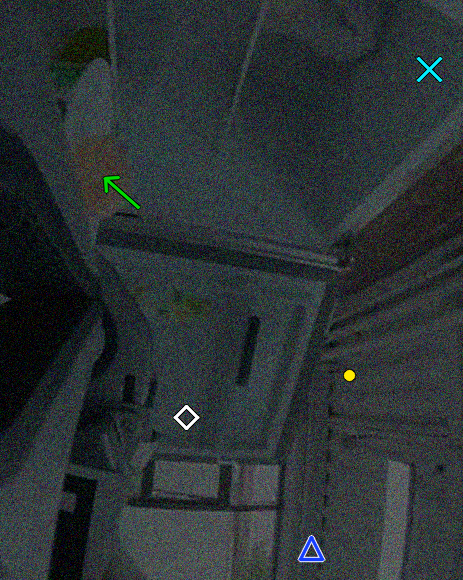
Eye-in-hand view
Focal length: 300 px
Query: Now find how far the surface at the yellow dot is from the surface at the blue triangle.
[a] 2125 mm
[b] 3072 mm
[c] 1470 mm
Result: a
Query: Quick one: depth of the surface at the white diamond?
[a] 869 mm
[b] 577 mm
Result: b
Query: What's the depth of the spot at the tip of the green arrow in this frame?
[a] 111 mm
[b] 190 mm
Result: b
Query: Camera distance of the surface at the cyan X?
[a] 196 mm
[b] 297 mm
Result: b
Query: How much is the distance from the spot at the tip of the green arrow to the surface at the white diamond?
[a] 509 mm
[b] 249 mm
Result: a
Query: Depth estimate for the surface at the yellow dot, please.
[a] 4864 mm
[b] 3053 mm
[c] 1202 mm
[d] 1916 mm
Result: b
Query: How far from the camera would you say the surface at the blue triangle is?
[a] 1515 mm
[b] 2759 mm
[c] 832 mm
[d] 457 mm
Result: b
